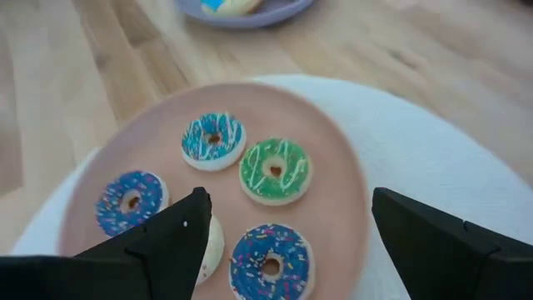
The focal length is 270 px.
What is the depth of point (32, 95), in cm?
28.2
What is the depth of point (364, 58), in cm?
25.7
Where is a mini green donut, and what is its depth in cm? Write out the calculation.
Pixel: (275, 166)
Edges: (239, 172), (311, 172)
Size in the image = 311 - 239 = 72 px
Physical size: about 5.0 cm
Depth = focal length * physical size / size in the image = 270 * 5.0 / 72 = 18.8 cm
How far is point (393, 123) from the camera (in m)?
0.21
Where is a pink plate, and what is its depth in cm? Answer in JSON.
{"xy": [326, 215], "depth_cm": 17.5}
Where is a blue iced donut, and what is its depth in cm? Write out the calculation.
Pixel: (272, 246)
Edges: (231, 262), (313, 262)
Size in the image = 313 - 231 = 82 px
Physical size: about 4.8 cm
Depth = focal length * physical size / size in the image = 270 * 4.8 / 82 = 15.8 cm
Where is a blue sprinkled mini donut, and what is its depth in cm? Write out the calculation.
Pixel: (213, 138)
Edges: (181, 141), (245, 141)
Size in the image = 245 - 181 = 64 px
Physical size: about 4.7 cm
Depth = focal length * physical size / size in the image = 270 * 4.7 / 64 = 19.8 cm
